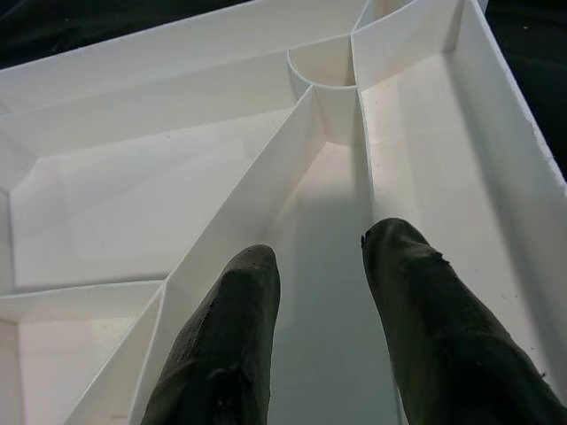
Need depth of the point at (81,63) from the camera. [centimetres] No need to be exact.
20

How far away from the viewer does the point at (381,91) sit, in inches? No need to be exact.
7

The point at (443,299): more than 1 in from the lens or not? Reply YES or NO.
YES

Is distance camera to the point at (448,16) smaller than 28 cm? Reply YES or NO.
YES

